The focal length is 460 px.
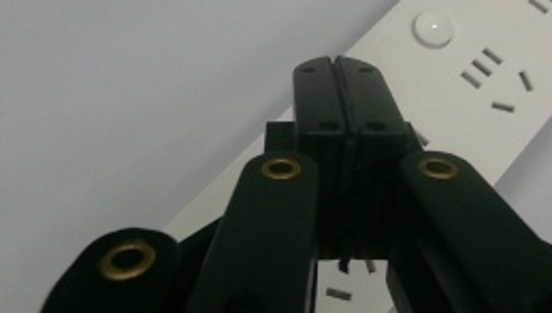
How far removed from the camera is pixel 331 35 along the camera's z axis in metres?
0.20

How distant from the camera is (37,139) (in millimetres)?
195

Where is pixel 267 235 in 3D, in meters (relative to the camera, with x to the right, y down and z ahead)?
(-0.001, 0.010, 0.063)

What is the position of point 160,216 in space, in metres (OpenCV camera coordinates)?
(-0.044, 0.023, 0.183)

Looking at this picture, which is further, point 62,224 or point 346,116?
point 62,224

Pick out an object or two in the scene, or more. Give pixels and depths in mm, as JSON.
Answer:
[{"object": "white power strip", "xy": [531, 43], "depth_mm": 162}, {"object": "pale desk", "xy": [41, 22], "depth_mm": 211}]

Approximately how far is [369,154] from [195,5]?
6.03 inches

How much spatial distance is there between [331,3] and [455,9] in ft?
0.19

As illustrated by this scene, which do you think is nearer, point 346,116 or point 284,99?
point 346,116

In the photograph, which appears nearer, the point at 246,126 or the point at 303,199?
the point at 303,199

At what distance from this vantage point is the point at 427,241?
0.220ft

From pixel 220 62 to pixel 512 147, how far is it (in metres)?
0.12

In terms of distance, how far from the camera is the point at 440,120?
0.16 metres

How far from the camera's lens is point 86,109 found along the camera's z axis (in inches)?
7.77

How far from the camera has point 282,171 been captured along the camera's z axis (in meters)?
0.08

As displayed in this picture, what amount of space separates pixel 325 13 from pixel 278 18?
0.070 feet

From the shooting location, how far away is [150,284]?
59mm

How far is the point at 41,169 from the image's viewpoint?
19.1 cm
